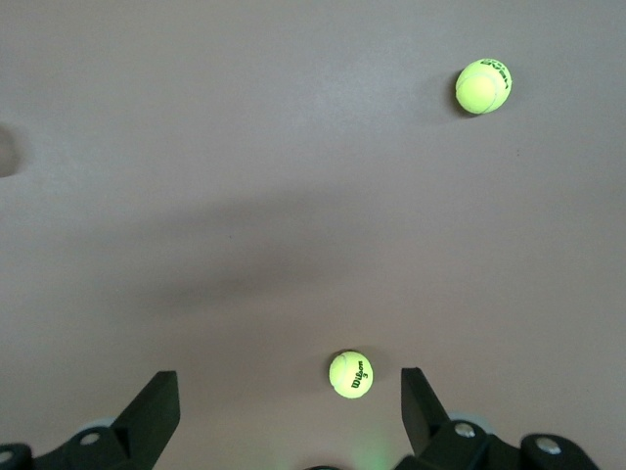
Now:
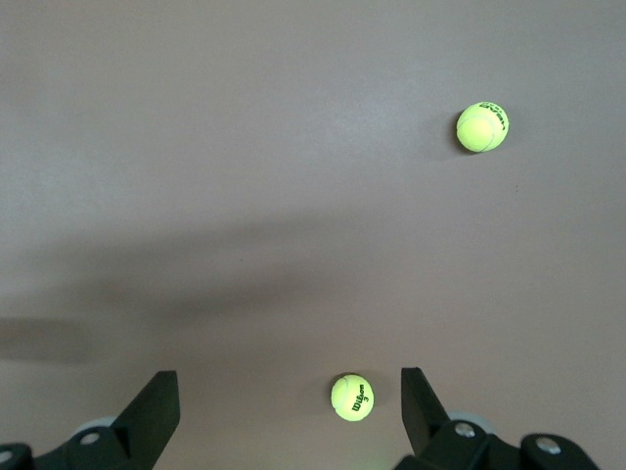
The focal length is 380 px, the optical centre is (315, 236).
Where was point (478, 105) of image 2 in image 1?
[480, 62]
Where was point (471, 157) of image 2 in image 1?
[471, 119]
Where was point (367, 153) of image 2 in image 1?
[360, 118]
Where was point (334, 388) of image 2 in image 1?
[332, 365]
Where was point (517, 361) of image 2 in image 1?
[518, 331]
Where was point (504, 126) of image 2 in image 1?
[507, 85]
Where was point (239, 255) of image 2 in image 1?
[227, 232]
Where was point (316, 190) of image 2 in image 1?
[307, 160]
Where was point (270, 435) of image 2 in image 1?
[268, 415]
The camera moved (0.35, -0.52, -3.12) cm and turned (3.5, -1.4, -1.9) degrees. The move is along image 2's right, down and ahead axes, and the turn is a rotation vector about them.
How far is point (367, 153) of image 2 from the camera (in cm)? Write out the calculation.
Match in image 1: (360, 118)
Lens distortion: small
With the camera's turn undone = (360, 118) rotated by (-3.5, 1.4, 1.9) degrees = (372, 144)
Disparity in y = 144 - 153 = -9 px, too small to triangulate
Estimated depth ≈ 56.7 cm
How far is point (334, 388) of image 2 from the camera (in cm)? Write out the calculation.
Match in image 1: (332, 365)
Lens distortion: small
With the camera's turn undone = (332, 365) rotated by (-3.5, 1.4, 1.9) degrees = (337, 392)
Disparity in y = 392 - 388 = 4 px, too small to triangulate
Estimated depth ≈ 61.3 cm
